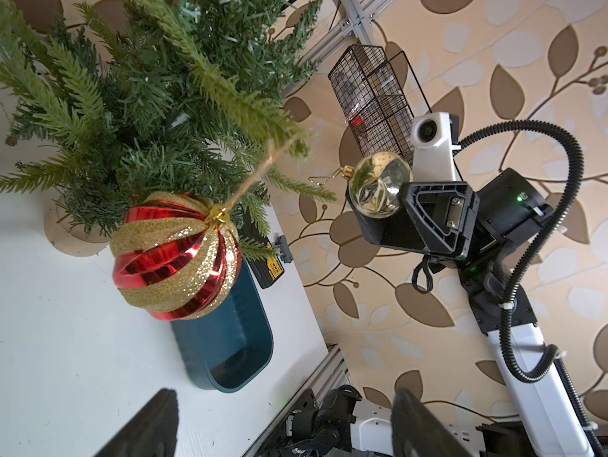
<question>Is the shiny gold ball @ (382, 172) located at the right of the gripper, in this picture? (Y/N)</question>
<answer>Y</answer>
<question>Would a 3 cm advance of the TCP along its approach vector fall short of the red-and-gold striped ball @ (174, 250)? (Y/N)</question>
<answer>Y</answer>
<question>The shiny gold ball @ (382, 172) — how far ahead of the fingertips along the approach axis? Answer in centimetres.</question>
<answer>19.4 cm</answer>
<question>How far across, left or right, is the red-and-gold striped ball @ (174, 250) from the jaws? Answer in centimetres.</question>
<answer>Left by 6.0 cm</answer>
